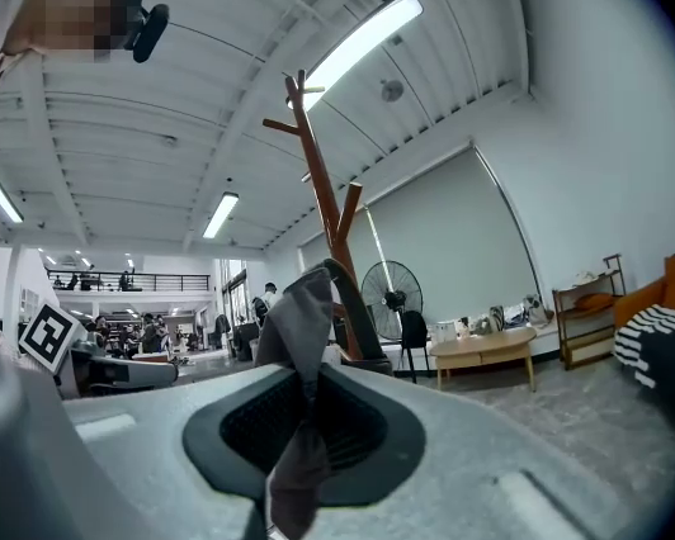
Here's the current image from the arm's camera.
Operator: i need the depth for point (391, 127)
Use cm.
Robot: 199.1 cm.
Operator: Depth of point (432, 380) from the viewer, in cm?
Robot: 197.1 cm.
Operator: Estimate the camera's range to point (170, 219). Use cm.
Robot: 243.1 cm.
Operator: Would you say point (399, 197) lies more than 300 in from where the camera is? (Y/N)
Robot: N.
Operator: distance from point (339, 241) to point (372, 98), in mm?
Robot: 2141 mm.
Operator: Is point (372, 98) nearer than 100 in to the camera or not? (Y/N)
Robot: Y.
